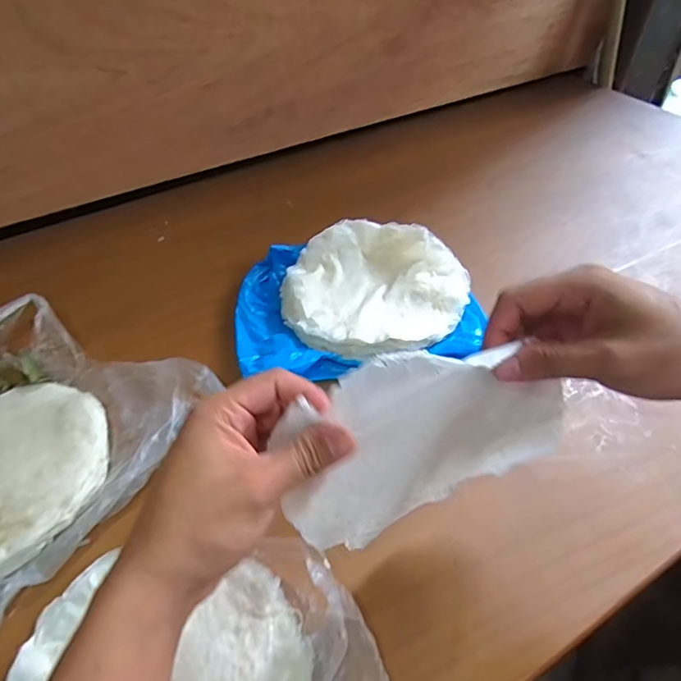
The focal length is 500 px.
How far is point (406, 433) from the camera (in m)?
0.319
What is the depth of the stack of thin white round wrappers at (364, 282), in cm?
59.1
